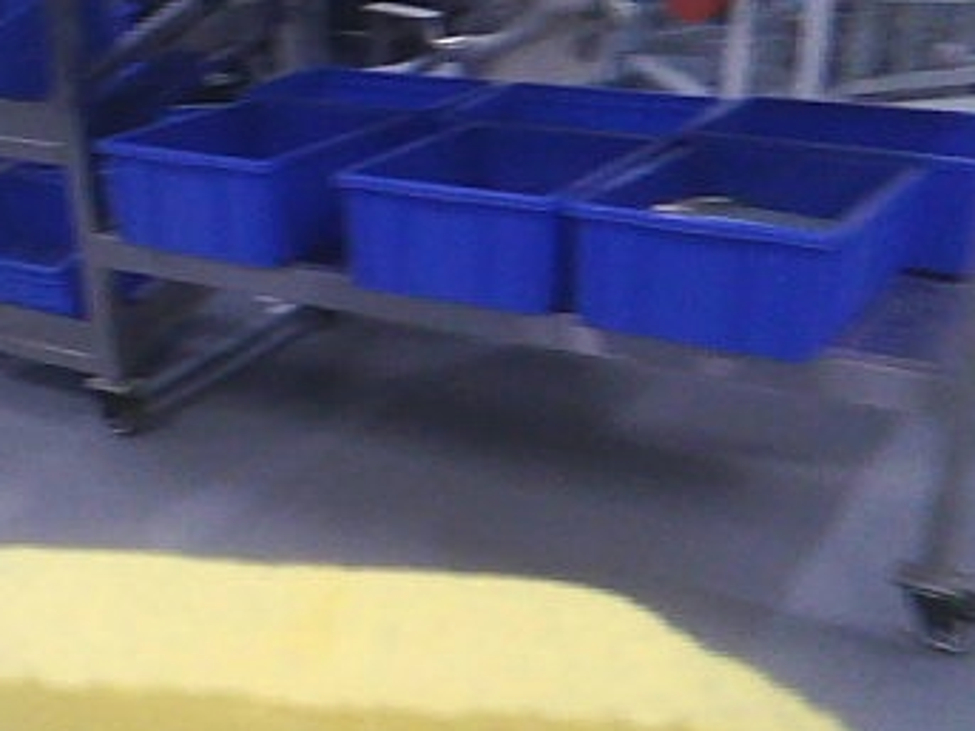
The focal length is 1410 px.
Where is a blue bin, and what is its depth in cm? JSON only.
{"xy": [757, 288], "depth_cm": 172.7}
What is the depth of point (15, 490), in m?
2.380
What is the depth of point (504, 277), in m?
1.920
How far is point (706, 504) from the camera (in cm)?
227.9
